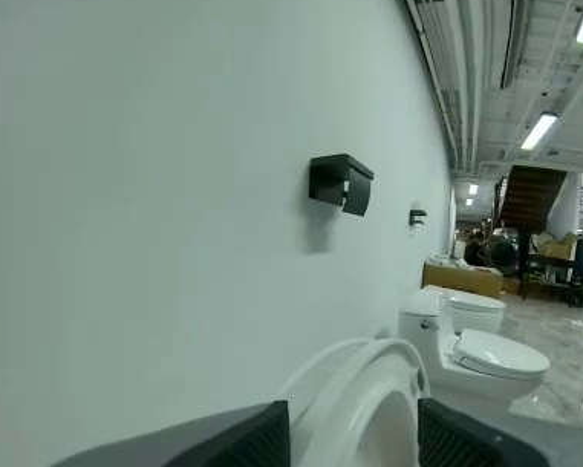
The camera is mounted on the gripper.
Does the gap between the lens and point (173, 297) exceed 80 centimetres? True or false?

False

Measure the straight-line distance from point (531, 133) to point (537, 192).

Approximately 201 centimetres

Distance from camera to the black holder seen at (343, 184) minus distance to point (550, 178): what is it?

Approximately -213 centimetres

